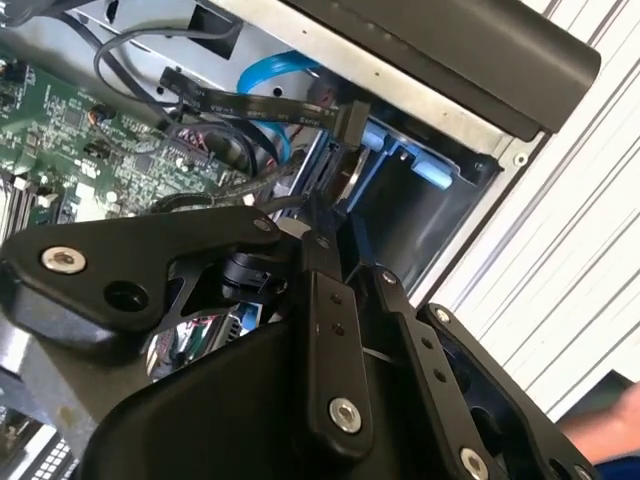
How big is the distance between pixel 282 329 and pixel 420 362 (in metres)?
0.03

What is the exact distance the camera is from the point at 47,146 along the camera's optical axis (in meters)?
0.31

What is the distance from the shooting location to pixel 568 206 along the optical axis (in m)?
0.31

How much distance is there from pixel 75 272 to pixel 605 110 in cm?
33.9

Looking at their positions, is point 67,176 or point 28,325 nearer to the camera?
point 28,325

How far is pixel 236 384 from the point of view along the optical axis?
70 millimetres

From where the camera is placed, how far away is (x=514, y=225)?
1.056 feet

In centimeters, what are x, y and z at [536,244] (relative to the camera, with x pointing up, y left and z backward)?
(-0.5, -18.1, -32.7)

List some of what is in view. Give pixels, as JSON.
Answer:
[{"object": "light blue wire", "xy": [268, 68]}, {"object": "flat black disk wire", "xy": [251, 103]}]

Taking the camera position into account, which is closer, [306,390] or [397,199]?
[306,390]

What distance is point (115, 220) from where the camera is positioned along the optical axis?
8.4cm

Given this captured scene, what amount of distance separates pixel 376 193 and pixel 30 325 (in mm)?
269

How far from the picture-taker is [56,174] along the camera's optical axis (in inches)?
12.41

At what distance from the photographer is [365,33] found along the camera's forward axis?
13.2 centimetres

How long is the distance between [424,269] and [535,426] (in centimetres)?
9.1

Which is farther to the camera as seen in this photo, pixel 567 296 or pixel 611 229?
pixel 567 296

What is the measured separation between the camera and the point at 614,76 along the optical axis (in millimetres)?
270

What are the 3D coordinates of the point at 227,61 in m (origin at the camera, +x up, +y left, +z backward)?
(0.091, 0.047, -0.203)
